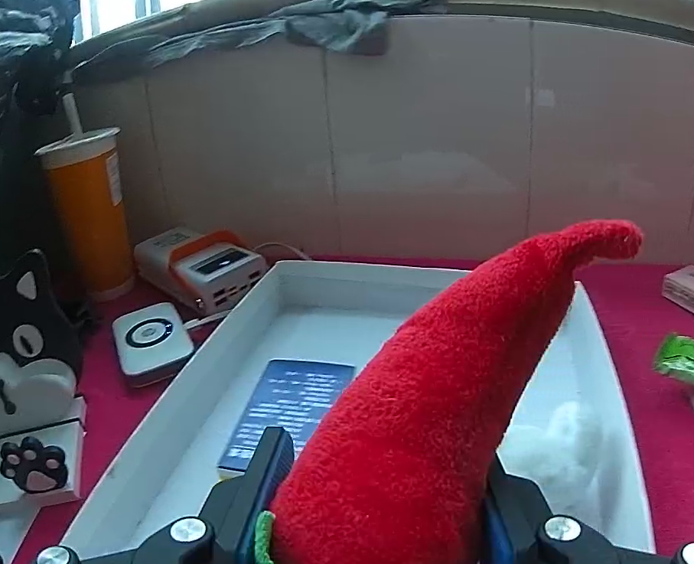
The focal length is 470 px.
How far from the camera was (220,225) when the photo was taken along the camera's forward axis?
494mm

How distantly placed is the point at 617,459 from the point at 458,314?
170mm

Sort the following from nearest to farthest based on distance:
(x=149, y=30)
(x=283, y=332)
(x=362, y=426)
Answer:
(x=362, y=426), (x=283, y=332), (x=149, y=30)

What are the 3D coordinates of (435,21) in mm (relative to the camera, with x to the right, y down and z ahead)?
(76, -236, 372)

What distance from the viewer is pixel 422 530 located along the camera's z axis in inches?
2.75

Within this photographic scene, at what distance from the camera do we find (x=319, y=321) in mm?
375

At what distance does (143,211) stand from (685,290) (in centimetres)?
56.2

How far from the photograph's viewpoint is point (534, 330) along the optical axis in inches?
3.62

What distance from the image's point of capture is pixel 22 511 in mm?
207

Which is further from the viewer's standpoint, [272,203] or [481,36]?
[272,203]

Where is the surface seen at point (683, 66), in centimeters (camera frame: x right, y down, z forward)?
(32.4, -22.1, 34.0)

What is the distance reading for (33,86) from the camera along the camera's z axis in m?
0.391

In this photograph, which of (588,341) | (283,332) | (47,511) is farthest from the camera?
(283,332)

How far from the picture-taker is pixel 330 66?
40.5cm

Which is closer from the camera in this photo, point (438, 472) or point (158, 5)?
point (438, 472)

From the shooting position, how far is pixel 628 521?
0.528 feet

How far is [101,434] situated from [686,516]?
358mm

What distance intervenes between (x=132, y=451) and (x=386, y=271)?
0.232 metres

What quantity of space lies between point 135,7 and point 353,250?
0.528 meters

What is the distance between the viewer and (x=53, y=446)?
8.37 inches

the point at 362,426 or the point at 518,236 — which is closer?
the point at 362,426

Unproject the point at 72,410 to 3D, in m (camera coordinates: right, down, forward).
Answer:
(-0.192, 0.085, 0.277)

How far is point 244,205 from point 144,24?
0.235 meters
